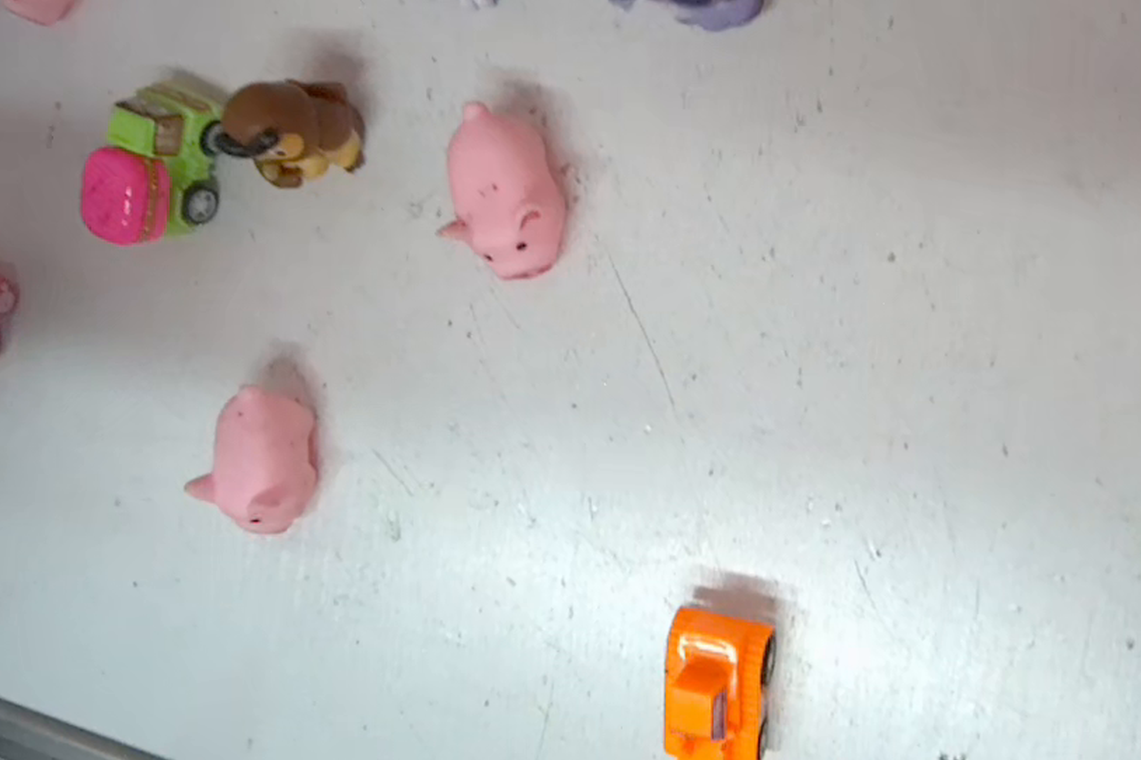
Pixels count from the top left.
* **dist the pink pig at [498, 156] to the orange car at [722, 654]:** 15.1 cm
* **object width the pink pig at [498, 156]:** 3.3 cm
